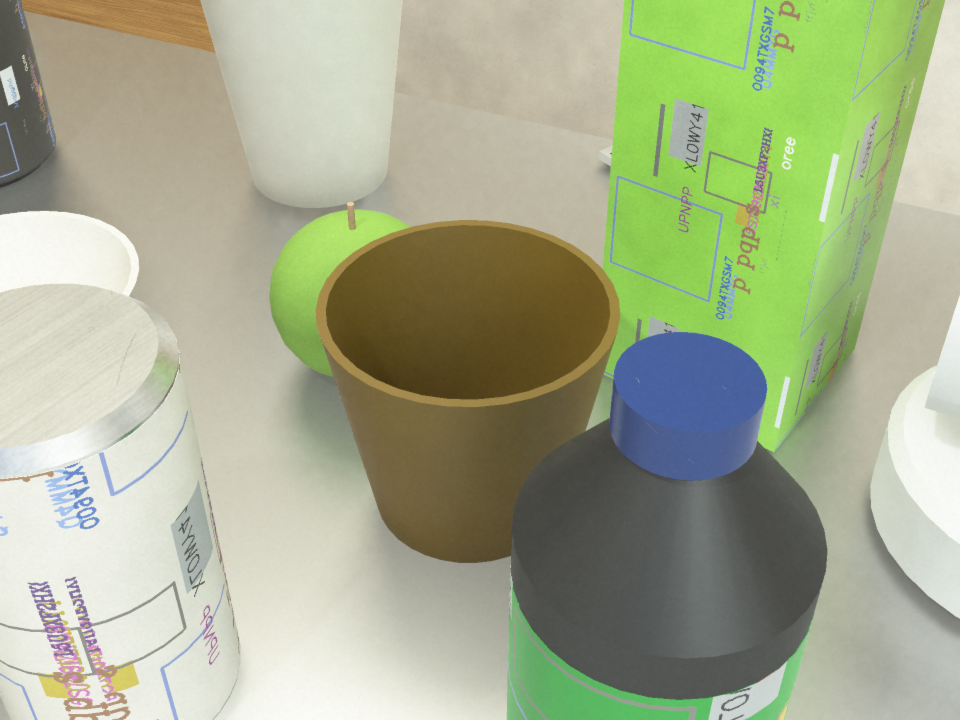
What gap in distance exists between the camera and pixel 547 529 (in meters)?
0.256

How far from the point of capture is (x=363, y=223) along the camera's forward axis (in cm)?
43.1

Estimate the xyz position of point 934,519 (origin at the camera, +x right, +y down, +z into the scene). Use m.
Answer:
(0.135, 0.047, 0.360)

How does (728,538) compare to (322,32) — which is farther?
(322,32)

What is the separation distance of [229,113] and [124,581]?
0.374 meters

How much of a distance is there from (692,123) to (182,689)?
8.72 inches

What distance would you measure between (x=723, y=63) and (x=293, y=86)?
20.7 centimetres

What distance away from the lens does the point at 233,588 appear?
0.380 m

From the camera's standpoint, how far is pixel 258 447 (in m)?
0.428

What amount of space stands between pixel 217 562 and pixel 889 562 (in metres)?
0.212

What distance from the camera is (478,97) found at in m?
1.037

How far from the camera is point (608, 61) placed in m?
0.965

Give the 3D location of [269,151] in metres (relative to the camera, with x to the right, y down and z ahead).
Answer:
(-0.092, -0.091, 0.527)

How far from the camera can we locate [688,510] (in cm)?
24.0

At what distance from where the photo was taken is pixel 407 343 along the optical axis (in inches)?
16.02

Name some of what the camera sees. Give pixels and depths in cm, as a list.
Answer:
- cup (464, 344): 41.5 cm

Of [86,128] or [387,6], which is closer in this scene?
[387,6]
